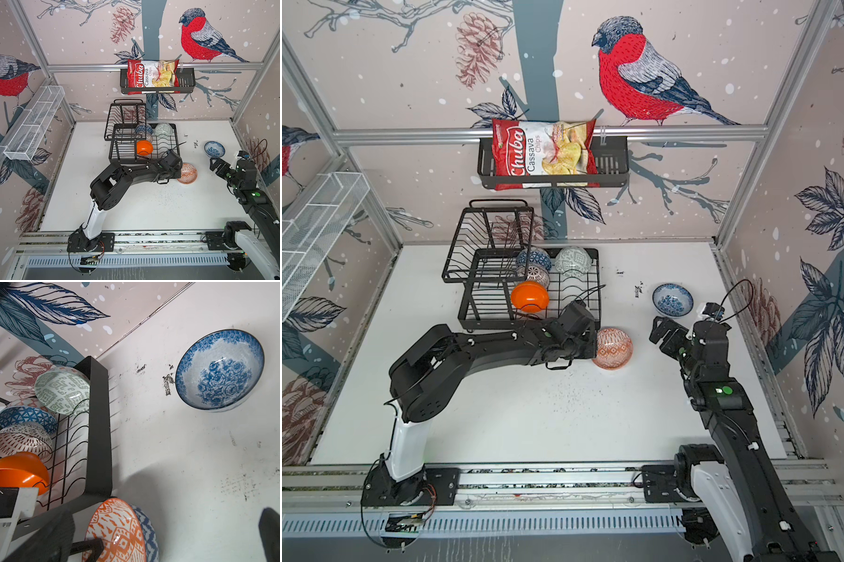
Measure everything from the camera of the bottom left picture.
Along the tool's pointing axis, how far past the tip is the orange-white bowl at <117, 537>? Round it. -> Around 0.10 m to go.
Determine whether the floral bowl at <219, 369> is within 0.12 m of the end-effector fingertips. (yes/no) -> no
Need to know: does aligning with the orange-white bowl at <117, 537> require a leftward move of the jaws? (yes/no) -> yes
